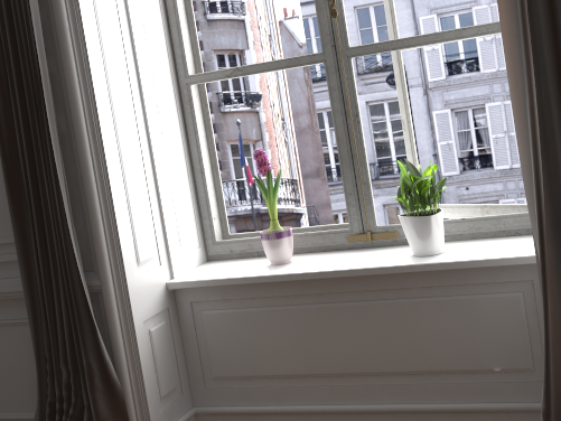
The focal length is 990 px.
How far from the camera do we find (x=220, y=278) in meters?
3.91

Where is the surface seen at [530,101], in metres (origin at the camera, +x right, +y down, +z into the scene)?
(0.73, -0.32, 2.95)

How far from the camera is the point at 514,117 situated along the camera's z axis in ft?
9.93

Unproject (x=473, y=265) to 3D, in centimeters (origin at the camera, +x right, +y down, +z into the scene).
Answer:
(67, 19, 355)

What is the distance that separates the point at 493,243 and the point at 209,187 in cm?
127

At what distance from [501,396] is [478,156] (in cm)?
329

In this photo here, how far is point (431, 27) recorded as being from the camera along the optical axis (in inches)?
263

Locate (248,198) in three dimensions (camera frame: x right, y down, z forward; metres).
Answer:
(-0.24, -0.09, 7.13)

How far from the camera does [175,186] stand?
13.5 feet

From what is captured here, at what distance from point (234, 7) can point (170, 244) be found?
3.30 m

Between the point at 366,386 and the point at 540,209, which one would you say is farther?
the point at 366,386

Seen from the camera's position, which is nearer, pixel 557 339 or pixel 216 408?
pixel 557 339

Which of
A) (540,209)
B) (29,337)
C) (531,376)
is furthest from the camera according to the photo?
(29,337)

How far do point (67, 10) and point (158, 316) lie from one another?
124cm

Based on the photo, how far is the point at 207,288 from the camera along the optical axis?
4.00m

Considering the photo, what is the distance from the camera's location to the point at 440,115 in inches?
266

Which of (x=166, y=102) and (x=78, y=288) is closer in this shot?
(x=78, y=288)

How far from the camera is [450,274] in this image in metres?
3.65

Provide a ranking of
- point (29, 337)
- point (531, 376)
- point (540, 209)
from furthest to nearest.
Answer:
point (29, 337), point (531, 376), point (540, 209)

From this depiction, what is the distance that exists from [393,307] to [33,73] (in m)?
1.59

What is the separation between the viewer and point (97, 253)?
3.67 meters

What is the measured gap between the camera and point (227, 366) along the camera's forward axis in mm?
4024

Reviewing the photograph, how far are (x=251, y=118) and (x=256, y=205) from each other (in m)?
0.63
